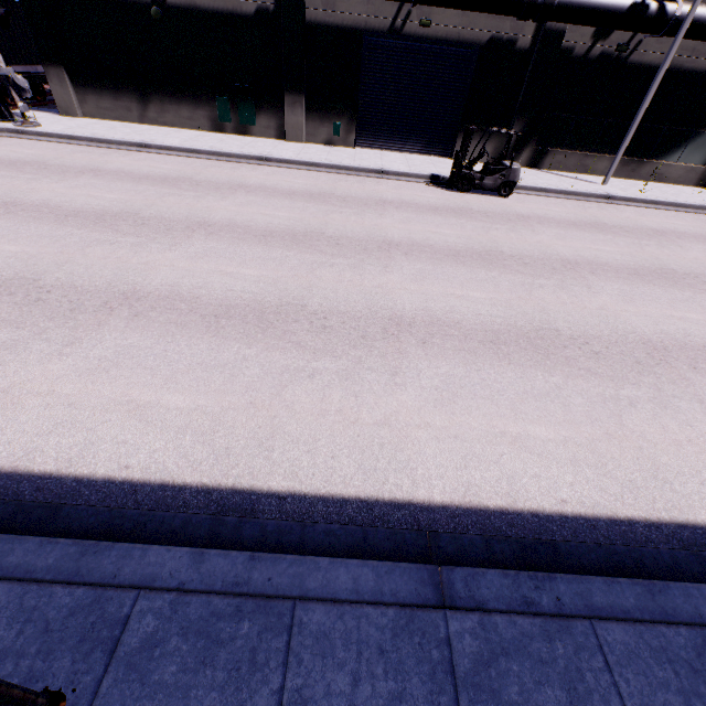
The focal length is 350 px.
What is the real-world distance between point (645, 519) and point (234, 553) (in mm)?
4508

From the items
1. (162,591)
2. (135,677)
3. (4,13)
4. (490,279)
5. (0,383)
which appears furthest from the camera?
(4,13)

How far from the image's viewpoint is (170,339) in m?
5.69

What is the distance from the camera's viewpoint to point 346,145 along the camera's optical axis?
58.9 ft

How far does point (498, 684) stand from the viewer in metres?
2.62

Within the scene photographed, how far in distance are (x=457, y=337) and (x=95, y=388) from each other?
225 inches

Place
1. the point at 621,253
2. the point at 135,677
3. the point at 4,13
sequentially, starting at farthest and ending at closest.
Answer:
the point at 4,13 → the point at 621,253 → the point at 135,677

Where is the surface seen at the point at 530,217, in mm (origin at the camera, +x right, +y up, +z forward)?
(6324, 4827, 12609)

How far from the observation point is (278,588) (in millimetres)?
2939

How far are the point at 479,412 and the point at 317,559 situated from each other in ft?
10.1

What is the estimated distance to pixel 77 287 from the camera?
21.6ft

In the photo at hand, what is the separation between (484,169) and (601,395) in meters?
11.6

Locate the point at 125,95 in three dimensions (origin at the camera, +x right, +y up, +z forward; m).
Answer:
(-10.91, 12.34, 16.91)

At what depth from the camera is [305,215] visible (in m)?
10.6

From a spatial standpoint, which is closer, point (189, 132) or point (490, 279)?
point (490, 279)

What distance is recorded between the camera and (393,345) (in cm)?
611

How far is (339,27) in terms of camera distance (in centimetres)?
1516

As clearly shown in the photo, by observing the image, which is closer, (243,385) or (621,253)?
(243,385)

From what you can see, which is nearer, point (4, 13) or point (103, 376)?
point (103, 376)

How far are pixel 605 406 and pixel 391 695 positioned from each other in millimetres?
4912

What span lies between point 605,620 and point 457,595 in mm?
1269

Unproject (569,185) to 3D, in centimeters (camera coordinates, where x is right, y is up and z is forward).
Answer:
(986, 760, 1606)

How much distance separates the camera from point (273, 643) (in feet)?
8.80
